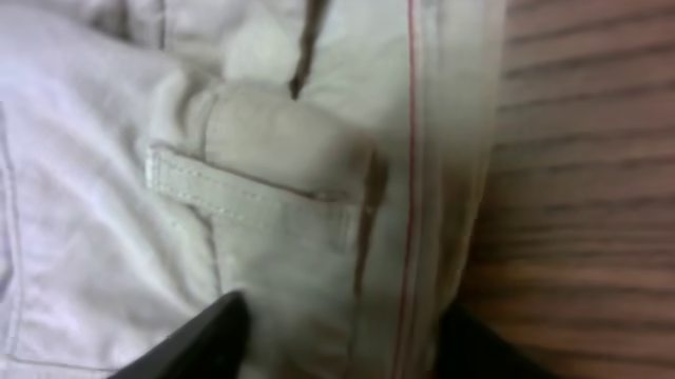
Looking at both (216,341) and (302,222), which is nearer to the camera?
(216,341)

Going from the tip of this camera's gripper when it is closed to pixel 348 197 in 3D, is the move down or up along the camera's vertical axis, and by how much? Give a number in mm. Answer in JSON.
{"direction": "up", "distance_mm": 32}

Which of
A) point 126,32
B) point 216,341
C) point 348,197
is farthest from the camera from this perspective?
point 126,32

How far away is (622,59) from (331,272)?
96mm

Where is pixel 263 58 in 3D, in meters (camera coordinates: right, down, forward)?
(-0.024, -0.043, 0.113)

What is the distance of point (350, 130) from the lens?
0.339 ft

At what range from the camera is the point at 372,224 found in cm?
10.3

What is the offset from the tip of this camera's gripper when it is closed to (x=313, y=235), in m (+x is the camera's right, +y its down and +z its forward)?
(-0.006, -0.020, 0.012)

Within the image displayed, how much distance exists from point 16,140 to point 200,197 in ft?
0.302

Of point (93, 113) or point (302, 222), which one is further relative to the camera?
point (93, 113)

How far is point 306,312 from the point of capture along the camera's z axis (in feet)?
0.353

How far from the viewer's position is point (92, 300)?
0.137 m

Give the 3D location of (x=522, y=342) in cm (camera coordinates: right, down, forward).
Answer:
(5.2, 4.3, 9.3)

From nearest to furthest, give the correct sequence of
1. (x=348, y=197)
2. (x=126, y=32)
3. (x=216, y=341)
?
(x=216, y=341)
(x=348, y=197)
(x=126, y=32)

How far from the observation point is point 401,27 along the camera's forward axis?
99mm

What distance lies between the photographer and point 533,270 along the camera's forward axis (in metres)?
0.092

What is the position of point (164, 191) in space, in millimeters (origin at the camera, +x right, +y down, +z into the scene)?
(-60, 1, 121)

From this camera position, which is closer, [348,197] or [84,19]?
[348,197]

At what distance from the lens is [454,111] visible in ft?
0.321

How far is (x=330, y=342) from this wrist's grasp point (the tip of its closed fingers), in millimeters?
19

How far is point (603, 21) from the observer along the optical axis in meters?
0.086

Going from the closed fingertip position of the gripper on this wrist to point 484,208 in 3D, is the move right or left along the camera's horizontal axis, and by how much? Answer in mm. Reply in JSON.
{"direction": "right", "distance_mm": 42}

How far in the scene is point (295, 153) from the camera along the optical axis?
0.107 metres

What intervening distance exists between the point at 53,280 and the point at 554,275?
0.187 m

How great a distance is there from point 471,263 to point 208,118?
0.095 m

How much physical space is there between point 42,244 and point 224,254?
91 millimetres

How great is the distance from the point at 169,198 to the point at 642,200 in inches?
5.60
